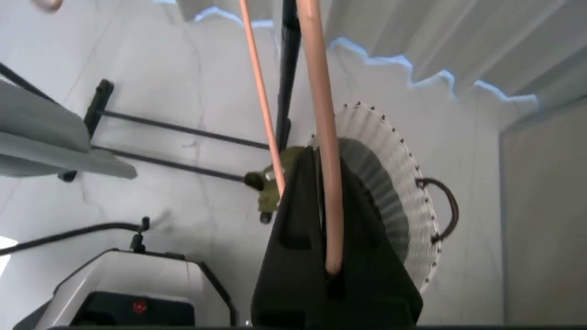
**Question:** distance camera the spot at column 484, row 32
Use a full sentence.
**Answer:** The camera is separated from the spot at column 484, row 32 by 38.9in.

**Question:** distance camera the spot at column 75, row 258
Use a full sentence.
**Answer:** The camera is separated from the spot at column 75, row 258 by 38.0in.

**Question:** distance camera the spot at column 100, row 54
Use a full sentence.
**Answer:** The camera is separated from the spot at column 100, row 54 by 46.8in.

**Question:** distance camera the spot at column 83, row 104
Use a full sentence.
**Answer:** The camera is separated from the spot at column 83, row 104 by 44.3in.

